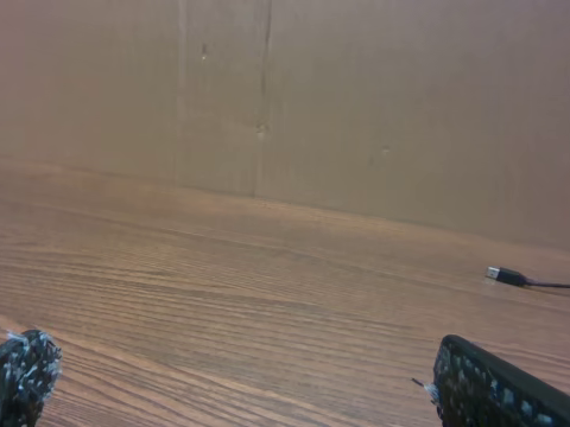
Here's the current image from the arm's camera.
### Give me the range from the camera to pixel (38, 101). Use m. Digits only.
0.674

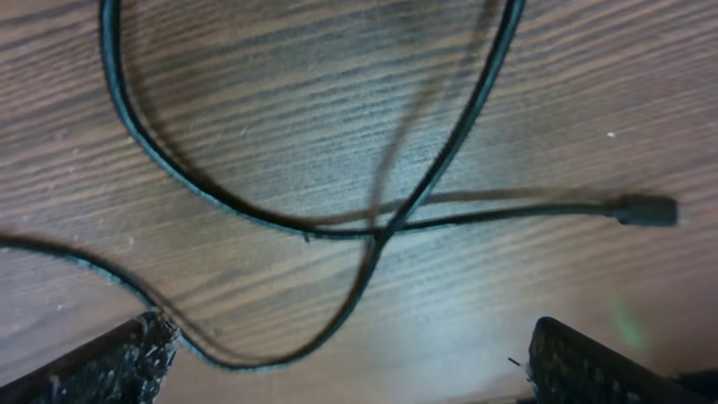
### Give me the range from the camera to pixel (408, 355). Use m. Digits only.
0.226

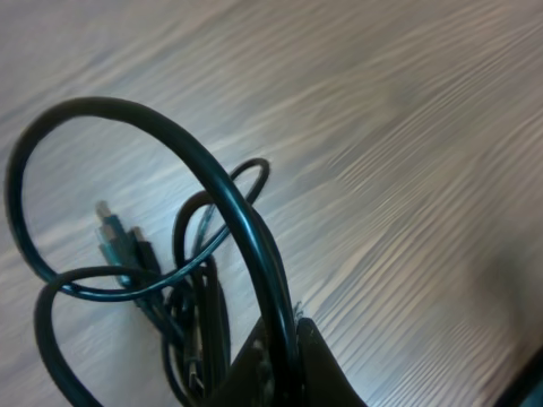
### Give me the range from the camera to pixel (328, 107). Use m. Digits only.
0.379

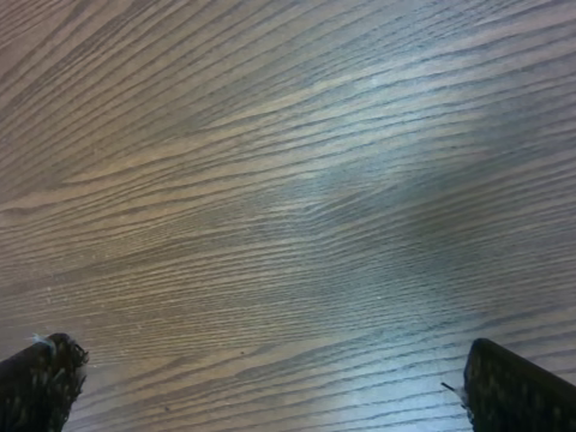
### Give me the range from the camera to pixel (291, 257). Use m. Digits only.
0.268

